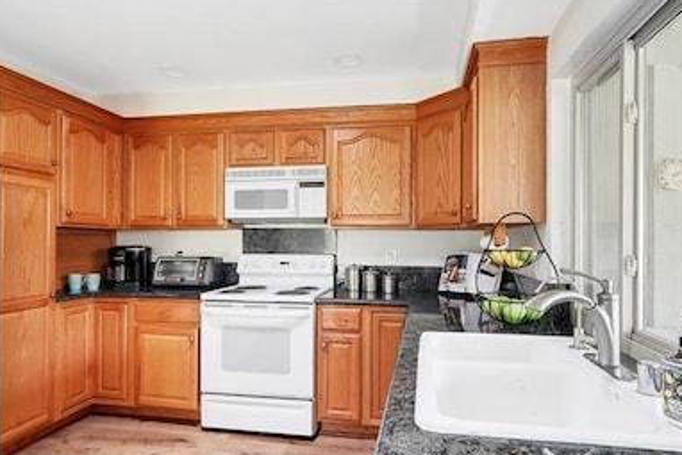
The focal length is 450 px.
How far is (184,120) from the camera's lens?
10.8ft

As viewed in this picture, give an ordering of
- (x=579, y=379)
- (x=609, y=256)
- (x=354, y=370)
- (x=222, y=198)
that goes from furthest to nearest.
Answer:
(x=222, y=198) → (x=354, y=370) → (x=609, y=256) → (x=579, y=379)

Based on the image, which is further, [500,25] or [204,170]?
[204,170]

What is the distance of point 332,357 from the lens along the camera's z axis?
279 centimetres

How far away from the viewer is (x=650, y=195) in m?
1.54

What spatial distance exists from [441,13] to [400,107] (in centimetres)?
85

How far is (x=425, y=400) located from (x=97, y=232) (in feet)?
10.6

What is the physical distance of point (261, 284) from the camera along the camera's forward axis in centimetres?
339

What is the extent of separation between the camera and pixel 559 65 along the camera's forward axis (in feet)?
6.60

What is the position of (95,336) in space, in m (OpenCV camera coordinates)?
(-1.65, 0.73, 3.01)

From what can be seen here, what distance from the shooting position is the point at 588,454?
76 centimetres

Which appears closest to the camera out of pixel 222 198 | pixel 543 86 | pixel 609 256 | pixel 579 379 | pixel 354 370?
pixel 579 379

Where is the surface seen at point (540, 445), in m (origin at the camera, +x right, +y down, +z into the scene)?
(0.35, 0.38, 0.79)

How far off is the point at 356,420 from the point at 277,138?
194 cm

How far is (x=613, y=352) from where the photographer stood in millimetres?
1189

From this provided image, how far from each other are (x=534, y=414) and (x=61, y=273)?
119 inches

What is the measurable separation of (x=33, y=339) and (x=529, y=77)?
302 cm

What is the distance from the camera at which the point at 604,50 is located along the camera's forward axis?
1.75 meters

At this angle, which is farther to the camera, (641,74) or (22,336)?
(22,336)

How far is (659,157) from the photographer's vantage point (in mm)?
1505

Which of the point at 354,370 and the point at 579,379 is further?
the point at 354,370

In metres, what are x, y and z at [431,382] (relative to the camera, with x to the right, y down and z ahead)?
(0.22, 0.37, 1.08)

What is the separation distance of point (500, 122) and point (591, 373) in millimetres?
1363
